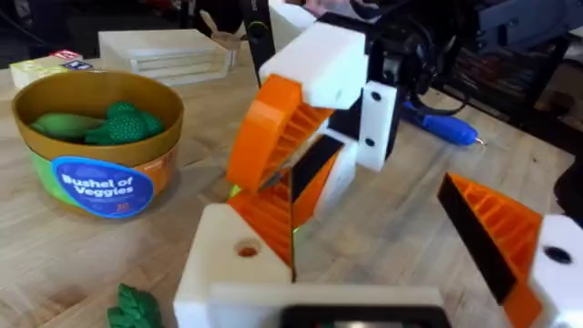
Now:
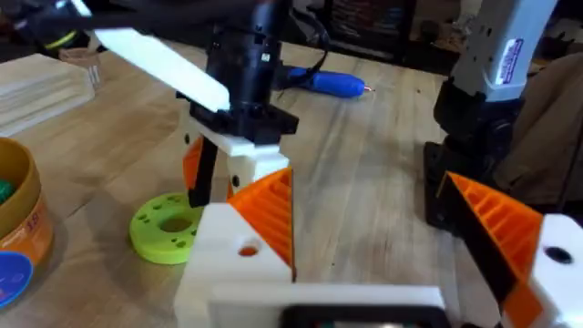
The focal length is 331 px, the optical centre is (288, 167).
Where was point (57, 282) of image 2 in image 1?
[164, 215]
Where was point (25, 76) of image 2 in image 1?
[182, 44]
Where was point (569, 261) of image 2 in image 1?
on the gripper
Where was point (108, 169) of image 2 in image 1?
[223, 138]
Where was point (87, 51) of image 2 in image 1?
[233, 37]
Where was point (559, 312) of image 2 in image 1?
on the gripper
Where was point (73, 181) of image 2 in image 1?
[194, 139]
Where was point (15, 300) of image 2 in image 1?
[132, 216]
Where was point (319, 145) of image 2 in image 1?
[414, 179]
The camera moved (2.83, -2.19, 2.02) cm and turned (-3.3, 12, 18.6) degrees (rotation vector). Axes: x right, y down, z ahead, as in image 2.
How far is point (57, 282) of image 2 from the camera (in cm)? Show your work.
In image 1: (164, 215)
Lens distortion: small
Without the rotation = (164, 215) rotated by (3.3, -12, -18.6) degrees = (102, 252)
Disparity in x = 102 - 57 = 45 px
Pixels from centre = 102 - 288 = -186 px
Depth = (focal length * move right - pixels from centre * move ahead) / disparity = (331 * 2.83 - (-186) * 2.02) / 45 = (936.73 - (-375.72)) / 45 = 1312.45 / 45 = 29.2 cm
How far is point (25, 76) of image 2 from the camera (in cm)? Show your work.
In image 1: (182, 44)
Lens distortion: small
Without the rotation = (182, 44) rotated by (3.3, -12, -18.6) degrees = (53, 65)
Disparity in x = 53 - 25 = 28 px
Pixels from centre = 53 - 288 = -235 px
Depth = (focal length * move right - pixels from centre * move ahead) / disparity = (331 * 2.83 - (-235) * 2.02) / 28 = (936.73 - (-474.7)) / 28 = 1411.43 / 28 = 50.4 cm
